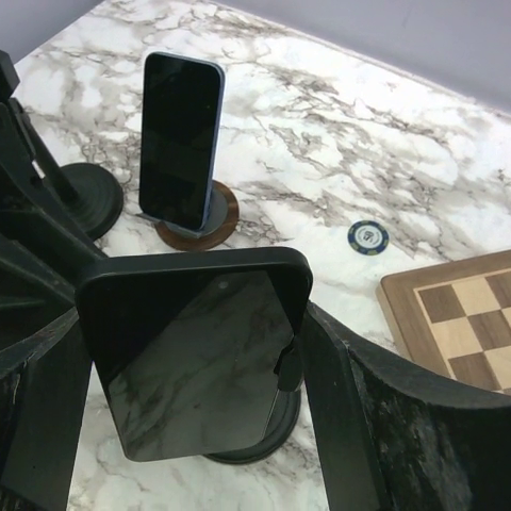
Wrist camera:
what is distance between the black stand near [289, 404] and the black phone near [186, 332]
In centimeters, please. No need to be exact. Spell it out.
twenty-four centimetres
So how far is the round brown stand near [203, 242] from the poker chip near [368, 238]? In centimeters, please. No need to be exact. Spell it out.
seventeen centimetres
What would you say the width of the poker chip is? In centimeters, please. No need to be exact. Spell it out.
four centimetres
